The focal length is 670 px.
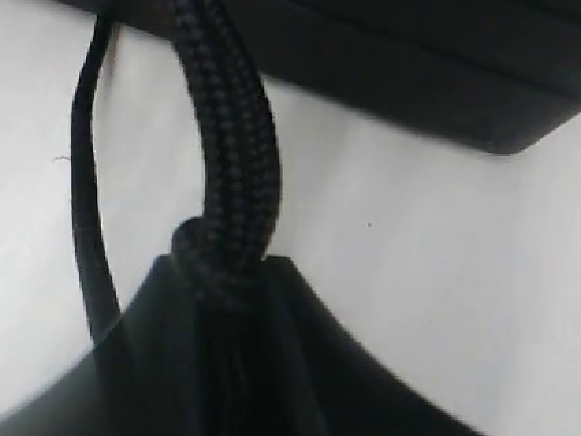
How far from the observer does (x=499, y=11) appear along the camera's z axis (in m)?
0.204

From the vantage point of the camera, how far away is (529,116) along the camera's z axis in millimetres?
260

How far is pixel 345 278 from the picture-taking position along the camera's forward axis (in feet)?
0.944

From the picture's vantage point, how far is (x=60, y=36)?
300mm

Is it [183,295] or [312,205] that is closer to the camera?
[183,295]

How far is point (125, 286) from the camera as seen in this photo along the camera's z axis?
285 mm

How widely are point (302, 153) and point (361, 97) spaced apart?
36 mm

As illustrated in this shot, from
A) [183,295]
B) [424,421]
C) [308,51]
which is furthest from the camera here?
[308,51]

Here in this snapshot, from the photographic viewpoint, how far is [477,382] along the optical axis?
287mm

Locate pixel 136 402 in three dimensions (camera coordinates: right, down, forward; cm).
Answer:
(-1.6, 1.9, 7.1)

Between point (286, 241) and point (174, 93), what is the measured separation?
0.085m

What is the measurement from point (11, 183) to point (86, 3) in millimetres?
86

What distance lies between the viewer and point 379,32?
0.758 ft

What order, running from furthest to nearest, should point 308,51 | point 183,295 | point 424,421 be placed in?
point 308,51, point 183,295, point 424,421

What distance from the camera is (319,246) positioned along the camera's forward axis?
289mm

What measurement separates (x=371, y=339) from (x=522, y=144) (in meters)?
0.101

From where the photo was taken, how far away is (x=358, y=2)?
21.7 centimetres

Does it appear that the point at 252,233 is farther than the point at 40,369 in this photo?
No

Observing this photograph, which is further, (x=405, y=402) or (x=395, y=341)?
(x=395, y=341)

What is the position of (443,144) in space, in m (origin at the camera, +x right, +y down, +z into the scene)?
(0.067, -0.033, 0.302)

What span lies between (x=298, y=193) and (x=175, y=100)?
2.78 inches

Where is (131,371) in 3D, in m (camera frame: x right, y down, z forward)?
(-0.019, 0.018, 0.080)

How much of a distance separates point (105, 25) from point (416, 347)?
19.1 centimetres
